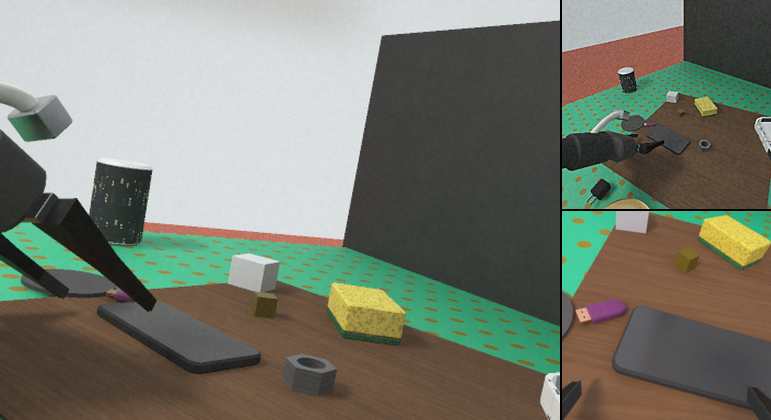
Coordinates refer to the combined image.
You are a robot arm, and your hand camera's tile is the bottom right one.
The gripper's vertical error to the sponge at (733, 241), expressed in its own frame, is 0.112 m up.
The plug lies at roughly 0.174 m from the camera.
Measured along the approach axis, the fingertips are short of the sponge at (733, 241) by 0.179 m.
